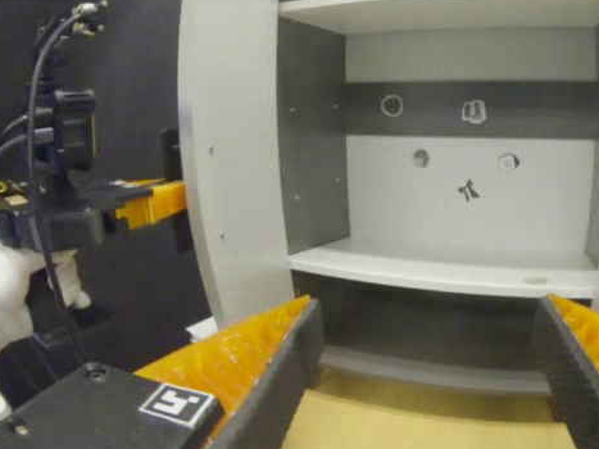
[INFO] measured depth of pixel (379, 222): 960 mm
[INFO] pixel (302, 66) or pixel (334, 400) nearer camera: pixel (302, 66)
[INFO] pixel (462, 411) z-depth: 729 mm
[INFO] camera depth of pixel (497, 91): 706 mm
